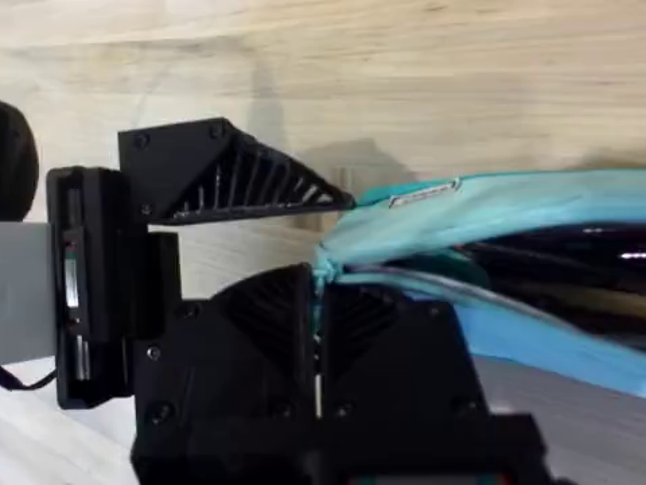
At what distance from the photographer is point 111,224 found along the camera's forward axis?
0.673 ft

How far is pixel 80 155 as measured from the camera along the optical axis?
1.545 ft

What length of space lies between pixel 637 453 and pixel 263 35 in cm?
34.7

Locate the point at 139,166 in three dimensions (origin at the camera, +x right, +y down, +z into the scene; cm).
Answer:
(-8.1, -3.4, 21.5)

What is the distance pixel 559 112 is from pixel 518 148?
27 mm

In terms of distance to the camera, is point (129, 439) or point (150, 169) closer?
point (150, 169)

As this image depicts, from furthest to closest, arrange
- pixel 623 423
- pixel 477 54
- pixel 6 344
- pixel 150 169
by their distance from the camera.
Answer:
1. pixel 477 54
2. pixel 623 423
3. pixel 150 169
4. pixel 6 344

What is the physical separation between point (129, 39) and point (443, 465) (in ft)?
1.473

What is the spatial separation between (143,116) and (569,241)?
1.163 feet

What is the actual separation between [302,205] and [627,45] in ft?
0.607

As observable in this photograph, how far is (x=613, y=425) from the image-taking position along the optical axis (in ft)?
0.851

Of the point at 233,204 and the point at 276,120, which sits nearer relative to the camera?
the point at 233,204

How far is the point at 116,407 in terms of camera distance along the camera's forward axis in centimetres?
45.3

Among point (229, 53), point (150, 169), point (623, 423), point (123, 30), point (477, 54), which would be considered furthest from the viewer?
point (123, 30)

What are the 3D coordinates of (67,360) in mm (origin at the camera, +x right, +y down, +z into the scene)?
(-104, 48, 199)

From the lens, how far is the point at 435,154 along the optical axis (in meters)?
0.301

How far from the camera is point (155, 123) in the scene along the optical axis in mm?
420

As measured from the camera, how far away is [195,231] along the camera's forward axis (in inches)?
15.72

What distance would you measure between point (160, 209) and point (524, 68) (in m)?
0.210

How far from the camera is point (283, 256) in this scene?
1.174ft

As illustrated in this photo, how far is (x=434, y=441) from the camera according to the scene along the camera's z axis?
10.4 centimetres

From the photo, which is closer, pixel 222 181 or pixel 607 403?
pixel 222 181

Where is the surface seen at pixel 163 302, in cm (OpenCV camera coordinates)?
(-7.5, 2.8, 22.9)
